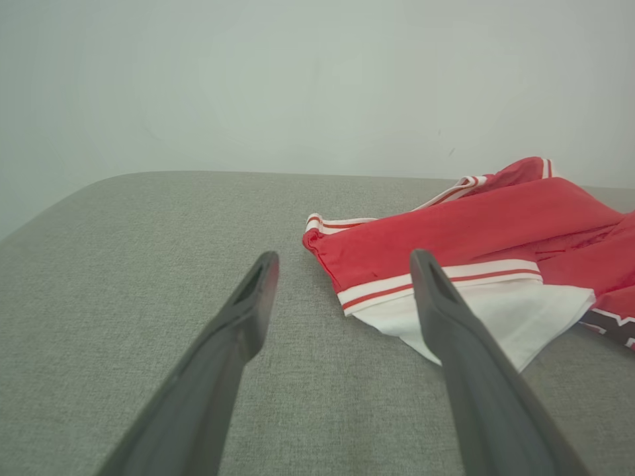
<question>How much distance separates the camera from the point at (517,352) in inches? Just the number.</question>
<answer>7.9</answer>
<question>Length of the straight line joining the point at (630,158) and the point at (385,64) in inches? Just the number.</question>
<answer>21.9</answer>
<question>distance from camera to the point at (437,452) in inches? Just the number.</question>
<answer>6.4</answer>
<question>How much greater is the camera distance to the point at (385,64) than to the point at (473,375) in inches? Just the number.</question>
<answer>19.6</answer>
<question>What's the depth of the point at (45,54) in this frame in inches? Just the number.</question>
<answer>22.6</answer>
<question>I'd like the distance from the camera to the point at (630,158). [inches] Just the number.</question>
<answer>24.0</answer>
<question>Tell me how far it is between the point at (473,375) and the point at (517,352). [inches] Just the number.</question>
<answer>7.0</answer>
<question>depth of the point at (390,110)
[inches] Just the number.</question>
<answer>23.5</answer>
